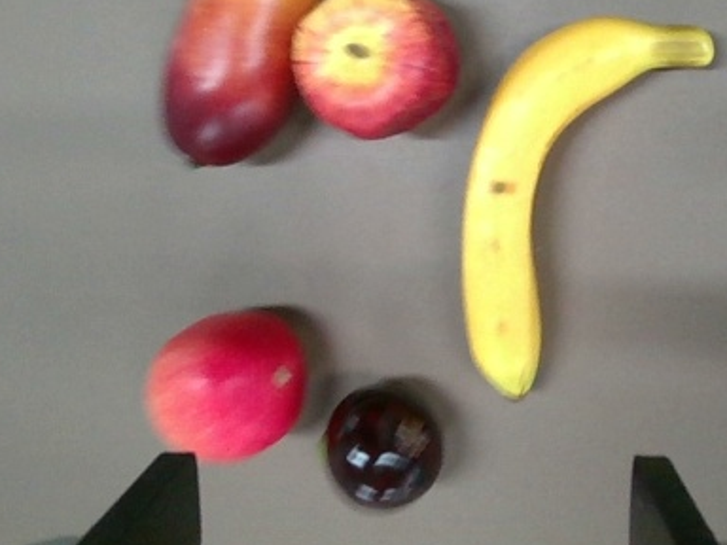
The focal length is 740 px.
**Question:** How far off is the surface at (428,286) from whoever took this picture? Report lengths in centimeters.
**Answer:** 38.6 cm

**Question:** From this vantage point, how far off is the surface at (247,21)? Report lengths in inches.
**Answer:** 13.3 in

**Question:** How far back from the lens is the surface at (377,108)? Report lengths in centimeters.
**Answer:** 31.2 cm

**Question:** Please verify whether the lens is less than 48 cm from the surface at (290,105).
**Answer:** yes

